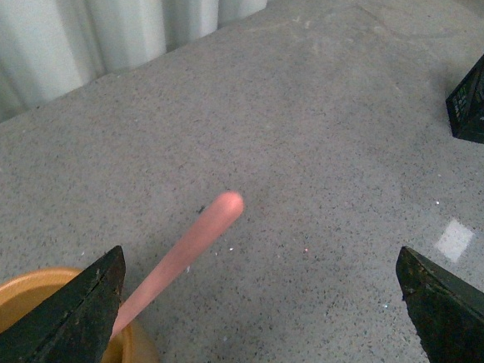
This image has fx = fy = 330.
Give the lateral move that would center the gripper on the pink chopstick. Answer in a sentence. Answer: Seen from the wrist camera, the pink chopstick is offset from the fingertips by 0.9 in left.
So is the black box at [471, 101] left of the fingers, or right of them? Answer in a sentence. Answer: To reach the black box, the hand has to go right.
Where does the pink chopstick lie vertically with respect to the gripper's line of approach, according to the wrist camera? Answer in a sentence. Answer: To bring the jaws onto the pink chopstick vertically in the wrist view, the gripper should travel 0.3 in down.
How far does the black box lie from the point of view of this shot? Tell me briefly. Answer: The depth at the black box is 15.8 in.
